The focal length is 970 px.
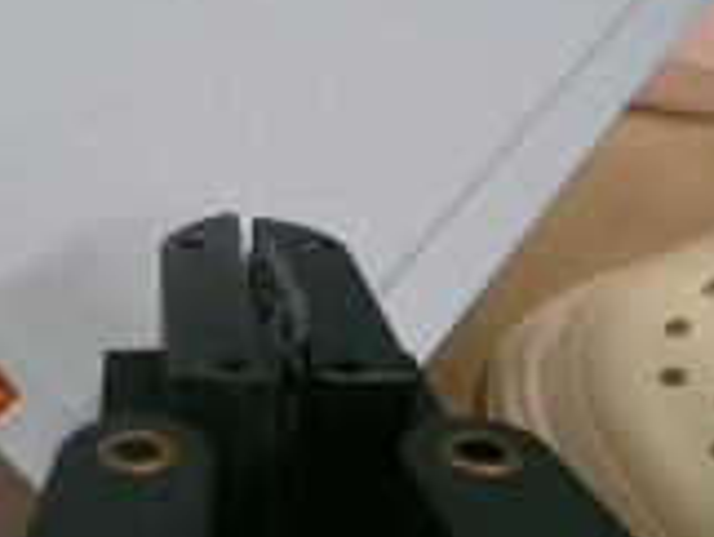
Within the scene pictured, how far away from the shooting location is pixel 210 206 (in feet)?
0.41

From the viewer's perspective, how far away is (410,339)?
0.11 meters

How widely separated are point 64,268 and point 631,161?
0.38 m

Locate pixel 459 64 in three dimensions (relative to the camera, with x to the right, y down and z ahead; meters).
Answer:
(0.015, -0.032, 0.160)

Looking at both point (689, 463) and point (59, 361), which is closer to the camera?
point (59, 361)

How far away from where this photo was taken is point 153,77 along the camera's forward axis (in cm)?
13.3

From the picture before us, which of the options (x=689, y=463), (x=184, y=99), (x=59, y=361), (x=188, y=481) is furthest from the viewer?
(x=689, y=463)

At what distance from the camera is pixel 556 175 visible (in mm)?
151

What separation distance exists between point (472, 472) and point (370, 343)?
1.5 cm

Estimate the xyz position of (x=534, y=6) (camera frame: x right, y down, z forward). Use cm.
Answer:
(2.9, -4.5, 17.6)

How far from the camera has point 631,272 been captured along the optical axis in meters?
0.34

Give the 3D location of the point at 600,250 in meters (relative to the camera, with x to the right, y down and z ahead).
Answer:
(0.094, -0.007, 0.415)

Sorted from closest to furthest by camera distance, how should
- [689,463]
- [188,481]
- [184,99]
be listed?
1. [188,481]
2. [184,99]
3. [689,463]

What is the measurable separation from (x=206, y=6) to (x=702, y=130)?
0.39 meters

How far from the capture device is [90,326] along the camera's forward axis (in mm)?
108

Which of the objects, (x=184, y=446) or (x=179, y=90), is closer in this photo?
(x=184, y=446)

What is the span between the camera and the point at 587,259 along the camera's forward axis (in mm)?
408

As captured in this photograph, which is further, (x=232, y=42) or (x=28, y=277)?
(x=232, y=42)

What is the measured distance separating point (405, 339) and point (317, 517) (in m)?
0.03

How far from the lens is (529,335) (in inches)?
13.43

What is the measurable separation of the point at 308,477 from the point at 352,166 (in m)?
0.07

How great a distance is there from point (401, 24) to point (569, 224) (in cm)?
26.9

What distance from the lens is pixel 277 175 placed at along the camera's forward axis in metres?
0.13
